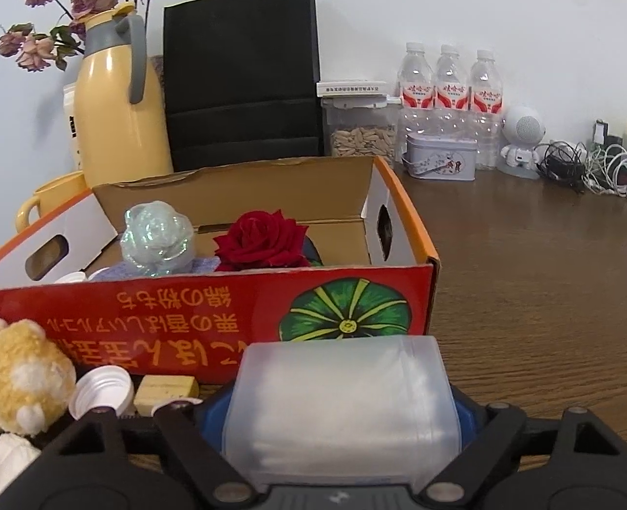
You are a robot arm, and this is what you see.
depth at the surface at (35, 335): 13.9 cm
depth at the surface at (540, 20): 48.3 cm
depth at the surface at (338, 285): 14.6 cm
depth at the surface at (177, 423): 7.8 cm
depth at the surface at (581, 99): 53.5 cm
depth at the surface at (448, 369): 18.1 cm
